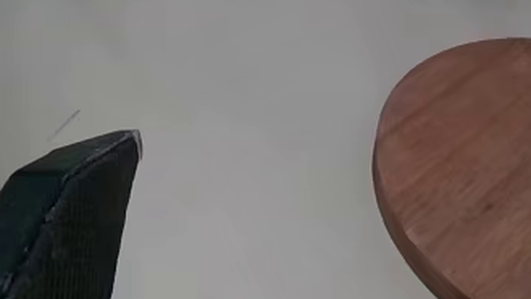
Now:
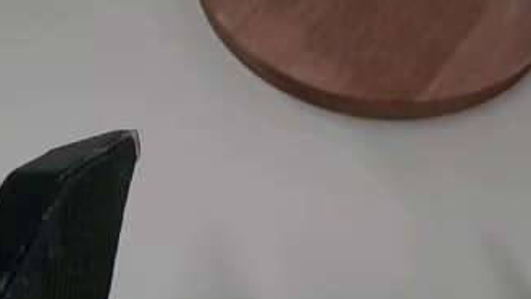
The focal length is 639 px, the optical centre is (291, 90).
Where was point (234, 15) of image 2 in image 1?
[425, 232]
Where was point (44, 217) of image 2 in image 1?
on the gripper
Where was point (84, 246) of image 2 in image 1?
on the gripper
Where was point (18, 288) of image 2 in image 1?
on the gripper
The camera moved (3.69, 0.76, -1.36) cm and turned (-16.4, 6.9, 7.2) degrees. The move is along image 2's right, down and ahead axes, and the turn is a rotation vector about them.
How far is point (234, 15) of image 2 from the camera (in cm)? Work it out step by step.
Match in image 1: (425, 232)
Lens distortion: small
Without the rotation = (425, 232) rotated by (16.4, -6.9, -7.2) degrees = (349, 34)
Disparity in x = 349 - 234 = 115 px
Pixels from centre = 349 - 291 = 58 px
Depth = (focal length * move right - pixels from centre * move ahead) / disparity = (639 * 3.69 - 58 * (-1.36)) / 115 = (2357.91 - (-78.88)) / 115 = 2436.79 / 115 = 21.2 cm
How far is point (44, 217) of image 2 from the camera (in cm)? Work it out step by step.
Match in image 1: it moves with the camera, so can't triangulate
Estimated depth ~ 6.9 cm
